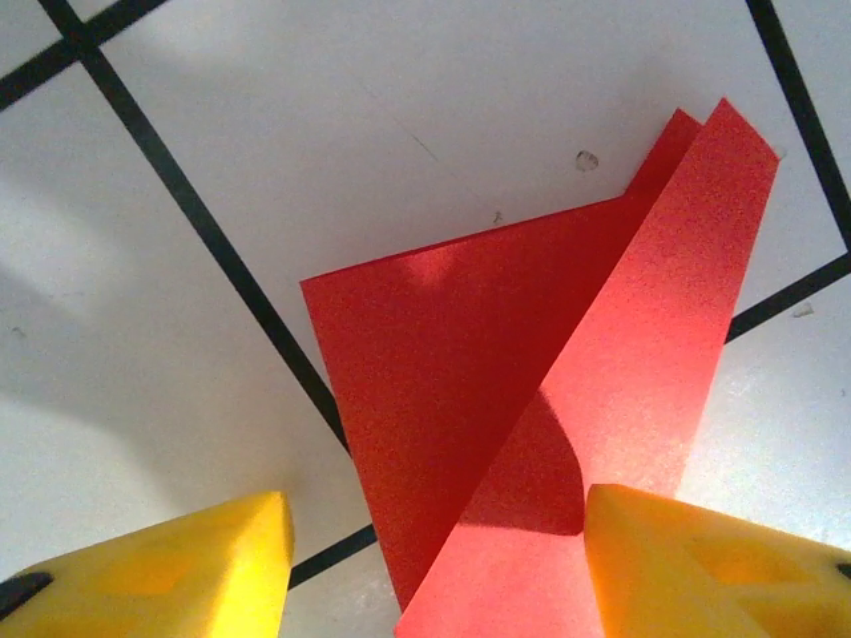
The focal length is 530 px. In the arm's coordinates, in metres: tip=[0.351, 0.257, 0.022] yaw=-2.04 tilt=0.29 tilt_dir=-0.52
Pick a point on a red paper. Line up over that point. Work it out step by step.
Red paper: pixel (519, 364)
Spot straight below the gripper: (435, 501)
Error right in the picture ≈ 0.016 m
Error up in the picture ≈ 0.026 m
Picture right, in the arm's axes = (cos(yaw), sin(yaw)) = (cos(-2.04), sin(-2.04)) = (-0.452, -0.892)
Picture up, in the arm's axes = (-sin(yaw), cos(yaw)) = (0.892, -0.452)
Move = error right × picture right + error up × picture up = 0.016 × (-0.452, -0.892) + 0.026 × (0.892, -0.452) = (0.016, -0.026) m
Target = tip + move = (0.351, 0.257) + (0.016, -0.026) = (0.367, 0.231) m
Length of the move = √(0.016² + (-0.026)²) = 0.031 m
Lined up already (within 0.02 m)? 0.031 ≥ 0.02, so no
